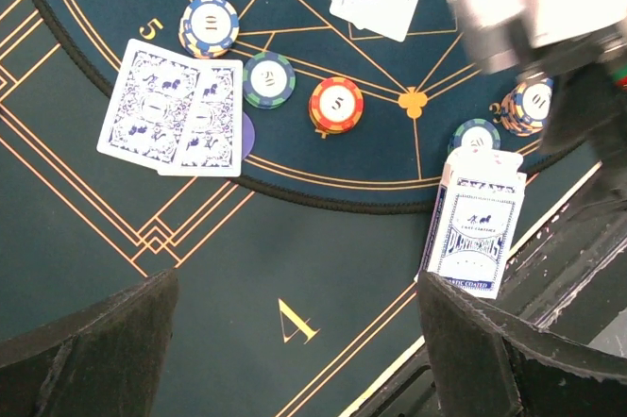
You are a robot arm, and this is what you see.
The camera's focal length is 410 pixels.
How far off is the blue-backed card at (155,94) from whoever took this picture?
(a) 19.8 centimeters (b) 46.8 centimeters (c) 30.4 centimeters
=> (c) 30.4 centimeters
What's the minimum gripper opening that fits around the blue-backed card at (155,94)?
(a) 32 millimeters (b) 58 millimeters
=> (b) 58 millimeters
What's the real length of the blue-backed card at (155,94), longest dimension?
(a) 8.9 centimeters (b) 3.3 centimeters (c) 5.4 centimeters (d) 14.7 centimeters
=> (a) 8.9 centimeters
